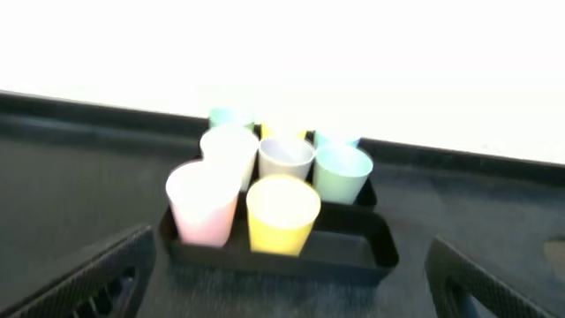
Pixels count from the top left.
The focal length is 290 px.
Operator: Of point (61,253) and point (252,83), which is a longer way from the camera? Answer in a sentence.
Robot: That would be point (252,83).
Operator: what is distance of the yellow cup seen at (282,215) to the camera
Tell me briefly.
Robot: Somewhere near 338mm.
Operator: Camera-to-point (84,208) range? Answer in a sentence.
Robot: The depth is 366mm.
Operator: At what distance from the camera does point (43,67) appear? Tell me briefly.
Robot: Depth: 476mm.
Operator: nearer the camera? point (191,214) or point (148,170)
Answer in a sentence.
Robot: It's point (191,214).
